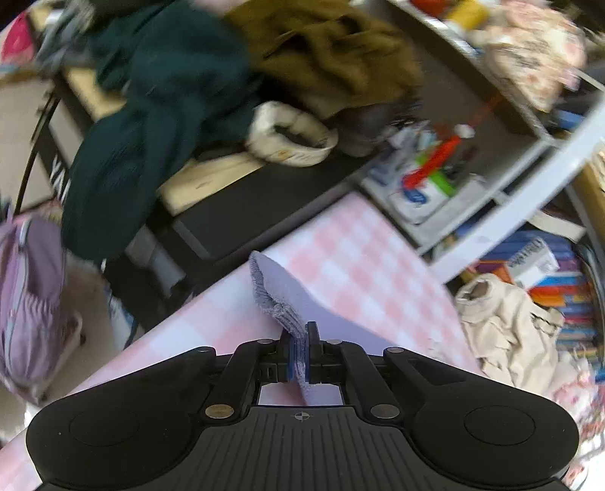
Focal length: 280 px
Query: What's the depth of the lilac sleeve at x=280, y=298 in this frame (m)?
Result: 0.168 m
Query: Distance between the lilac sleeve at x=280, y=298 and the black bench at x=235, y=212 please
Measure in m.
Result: 0.087 m
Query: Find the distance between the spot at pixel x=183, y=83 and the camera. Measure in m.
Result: 0.167 m
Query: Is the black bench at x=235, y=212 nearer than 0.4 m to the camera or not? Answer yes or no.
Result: Yes
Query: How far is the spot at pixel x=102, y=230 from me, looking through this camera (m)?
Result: 0.166 m
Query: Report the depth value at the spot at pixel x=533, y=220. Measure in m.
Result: 0.335 m
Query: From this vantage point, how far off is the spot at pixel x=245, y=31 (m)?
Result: 0.198 m
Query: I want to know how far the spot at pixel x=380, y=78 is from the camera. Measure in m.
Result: 0.243 m
